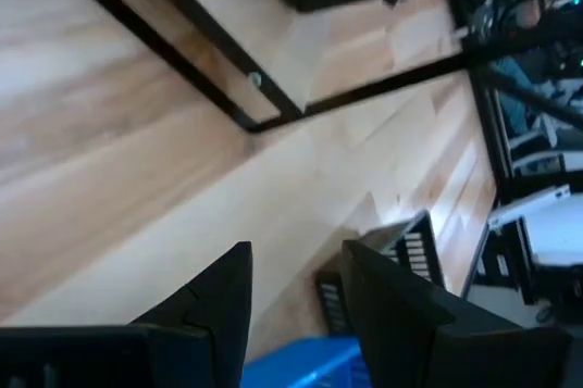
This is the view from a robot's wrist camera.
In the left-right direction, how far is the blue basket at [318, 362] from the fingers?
2 cm right, approximately.
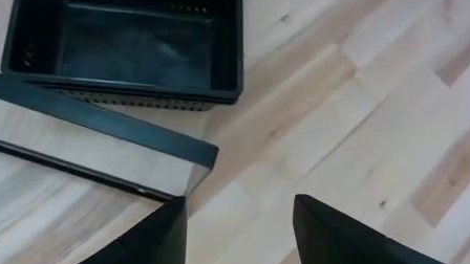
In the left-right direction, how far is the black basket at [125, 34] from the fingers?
8 cm left, approximately.
